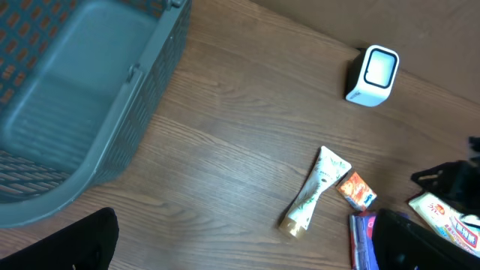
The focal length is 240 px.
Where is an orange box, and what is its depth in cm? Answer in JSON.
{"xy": [354, 188], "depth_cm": 53.6}
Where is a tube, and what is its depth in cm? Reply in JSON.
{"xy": [332, 167], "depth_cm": 52.9}
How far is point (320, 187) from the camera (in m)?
0.508
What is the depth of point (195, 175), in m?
0.502
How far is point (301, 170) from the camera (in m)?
0.552
